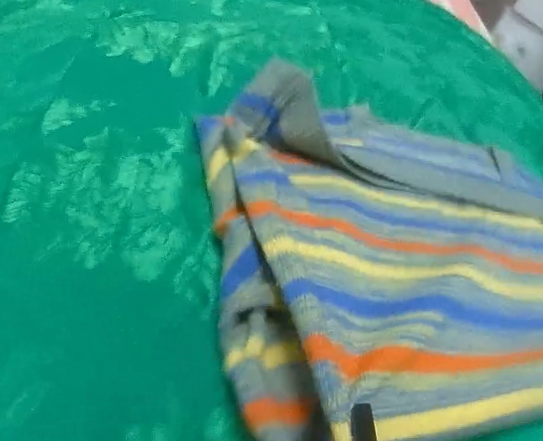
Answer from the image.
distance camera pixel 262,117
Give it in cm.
About 26.2 cm.
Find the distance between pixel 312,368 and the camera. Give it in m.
About 0.136 m.
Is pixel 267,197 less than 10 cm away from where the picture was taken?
No.
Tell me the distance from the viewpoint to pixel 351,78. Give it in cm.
About 40.3 cm.
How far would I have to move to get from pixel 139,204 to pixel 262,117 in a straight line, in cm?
About 9.8 cm.
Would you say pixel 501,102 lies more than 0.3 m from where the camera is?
Yes.
